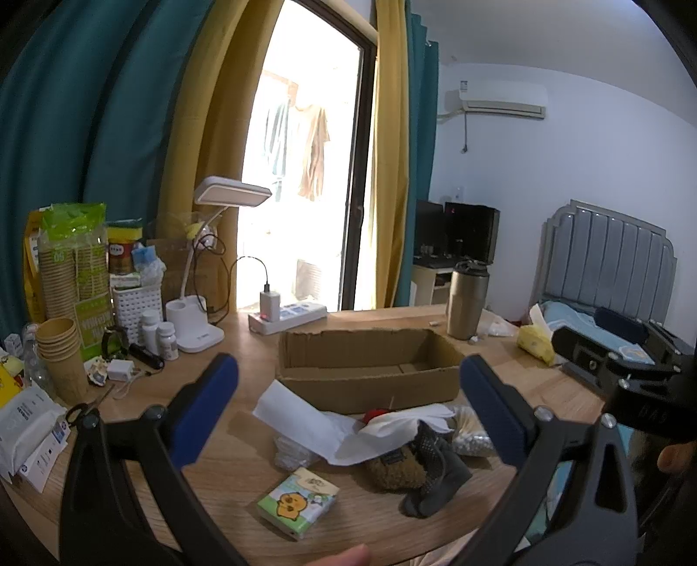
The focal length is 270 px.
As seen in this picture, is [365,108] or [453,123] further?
[453,123]

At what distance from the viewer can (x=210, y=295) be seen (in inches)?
22.25

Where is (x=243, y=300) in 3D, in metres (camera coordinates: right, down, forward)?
(-0.809, 0.150, 1.998)

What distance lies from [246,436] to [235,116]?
721mm

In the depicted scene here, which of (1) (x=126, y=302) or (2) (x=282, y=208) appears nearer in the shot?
(1) (x=126, y=302)

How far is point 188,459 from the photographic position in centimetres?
6.0

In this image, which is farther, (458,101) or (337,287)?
(458,101)

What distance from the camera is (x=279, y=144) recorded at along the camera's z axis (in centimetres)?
156.3

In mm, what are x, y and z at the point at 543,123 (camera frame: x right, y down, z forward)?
(1733, -1391, 1549)

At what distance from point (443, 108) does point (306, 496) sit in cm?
279.0

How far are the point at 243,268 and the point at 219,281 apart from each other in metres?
1.316

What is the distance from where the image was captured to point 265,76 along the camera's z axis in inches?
53.89

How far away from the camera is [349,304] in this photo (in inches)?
63.93

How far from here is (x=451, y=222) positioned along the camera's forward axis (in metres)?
2.005

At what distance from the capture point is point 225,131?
0.579 m

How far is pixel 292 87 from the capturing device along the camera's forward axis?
4.962 feet

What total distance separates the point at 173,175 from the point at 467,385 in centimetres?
71.4

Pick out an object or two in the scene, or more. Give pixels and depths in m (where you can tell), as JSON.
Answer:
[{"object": "open cardboard box", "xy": [370, 370]}, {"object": "wooden table", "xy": [209, 470], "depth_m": 0.199}, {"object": "cartoon animal", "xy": [299, 501], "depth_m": 0.169}]
